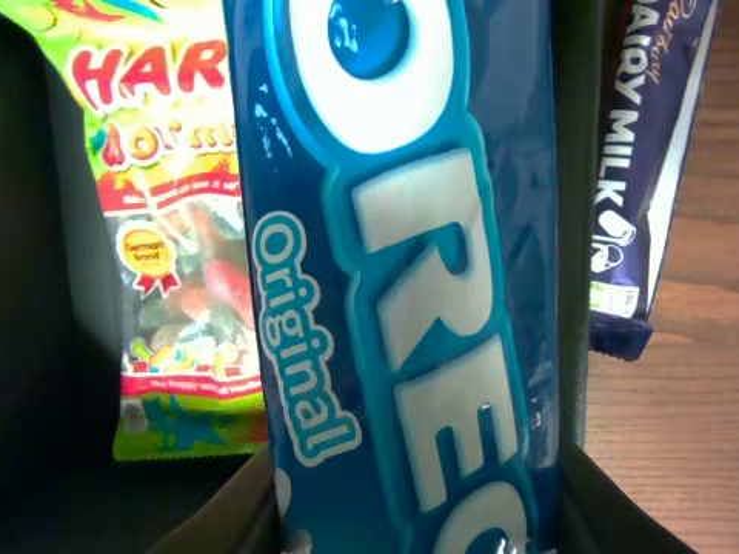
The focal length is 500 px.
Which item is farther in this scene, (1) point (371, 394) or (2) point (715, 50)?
(2) point (715, 50)

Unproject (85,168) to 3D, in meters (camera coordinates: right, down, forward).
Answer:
(-0.112, -0.043, 0.207)

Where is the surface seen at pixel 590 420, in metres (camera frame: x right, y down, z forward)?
(0.091, 0.059, 0.198)

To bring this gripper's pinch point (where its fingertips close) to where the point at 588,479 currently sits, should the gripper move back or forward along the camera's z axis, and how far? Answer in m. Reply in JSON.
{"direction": "back", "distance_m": 0.025}

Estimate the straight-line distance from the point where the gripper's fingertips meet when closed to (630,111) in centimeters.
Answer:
13.1

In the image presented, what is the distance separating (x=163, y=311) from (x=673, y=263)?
0.200m

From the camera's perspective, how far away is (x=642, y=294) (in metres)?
0.164

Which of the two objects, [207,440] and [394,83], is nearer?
[394,83]

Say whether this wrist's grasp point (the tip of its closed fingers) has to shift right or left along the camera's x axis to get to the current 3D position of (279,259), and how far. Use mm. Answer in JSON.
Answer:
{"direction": "left", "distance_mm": 18}

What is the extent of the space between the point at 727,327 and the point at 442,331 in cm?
18.1

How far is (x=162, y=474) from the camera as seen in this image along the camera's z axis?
0.203 meters

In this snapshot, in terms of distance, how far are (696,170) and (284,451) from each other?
7.34 inches

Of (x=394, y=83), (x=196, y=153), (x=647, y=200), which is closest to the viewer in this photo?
(x=394, y=83)

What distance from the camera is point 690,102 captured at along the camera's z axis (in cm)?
16.4

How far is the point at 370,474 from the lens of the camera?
62 millimetres

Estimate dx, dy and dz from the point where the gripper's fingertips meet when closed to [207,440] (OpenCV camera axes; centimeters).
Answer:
(-7.2, 3.1, 11.0)

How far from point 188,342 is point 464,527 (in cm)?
16.0

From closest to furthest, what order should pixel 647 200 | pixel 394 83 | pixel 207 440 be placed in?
pixel 394 83 < pixel 647 200 < pixel 207 440

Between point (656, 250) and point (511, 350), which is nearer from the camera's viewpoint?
point (511, 350)

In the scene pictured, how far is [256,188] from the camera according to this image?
0.060m

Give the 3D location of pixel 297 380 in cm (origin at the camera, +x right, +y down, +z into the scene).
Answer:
(-0.9, 1.3, 6.1)

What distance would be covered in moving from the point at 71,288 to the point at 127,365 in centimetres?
4.1

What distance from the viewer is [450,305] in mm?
59

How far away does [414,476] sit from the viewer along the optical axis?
61mm

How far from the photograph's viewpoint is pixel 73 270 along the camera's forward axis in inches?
8.53

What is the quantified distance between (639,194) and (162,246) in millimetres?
174

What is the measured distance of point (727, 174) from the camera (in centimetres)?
17.5
